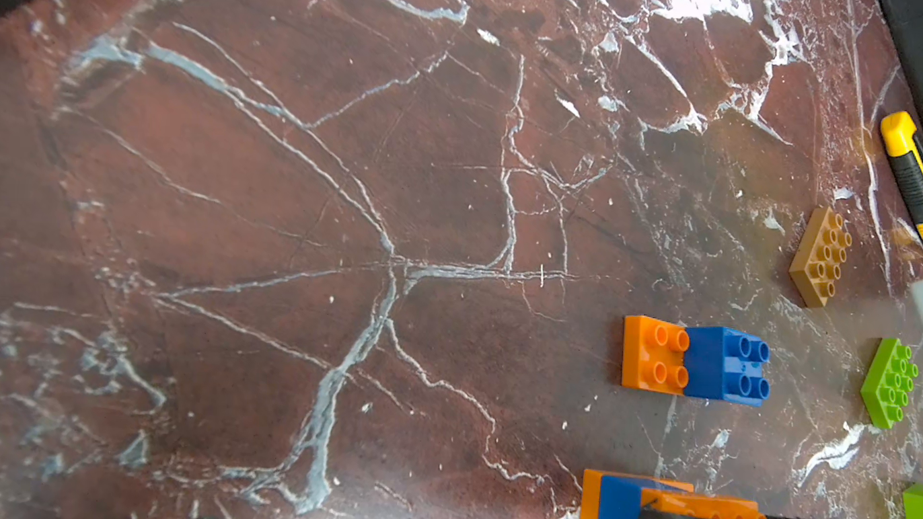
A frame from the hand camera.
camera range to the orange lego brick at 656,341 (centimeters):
20.6
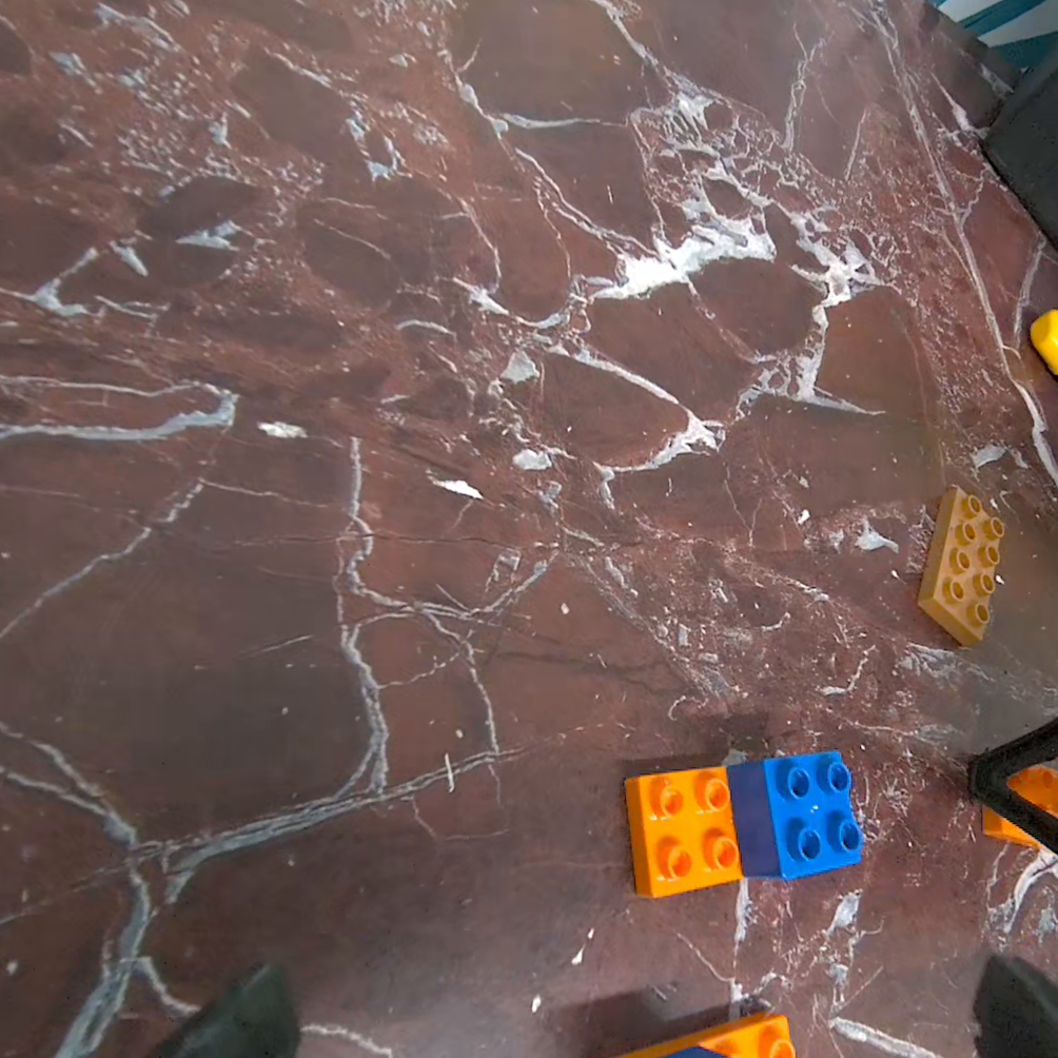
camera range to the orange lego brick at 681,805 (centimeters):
20.8
